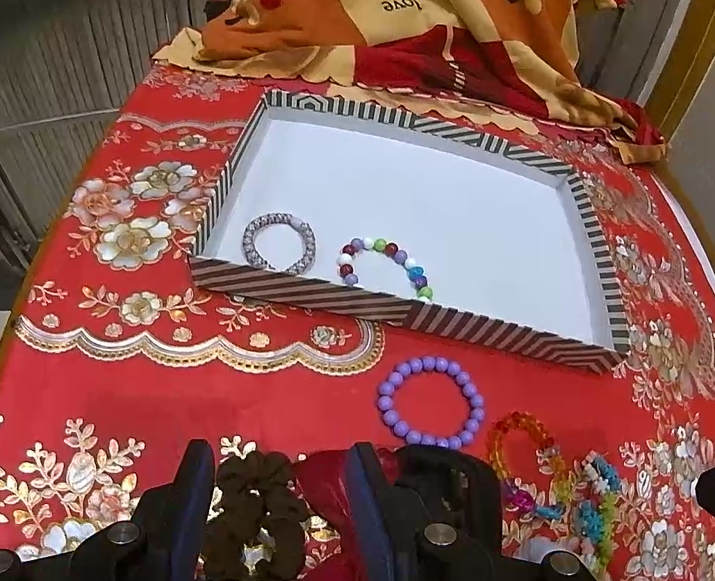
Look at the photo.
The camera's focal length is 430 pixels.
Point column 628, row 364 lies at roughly 13 inches from the camera.
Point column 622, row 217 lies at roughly 18 inches from the camera.
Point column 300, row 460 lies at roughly 9 inches from the camera.
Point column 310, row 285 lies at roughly 10 inches from the camera.
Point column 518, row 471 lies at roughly 10 inches from the camera.
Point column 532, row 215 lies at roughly 16 inches from the camera.
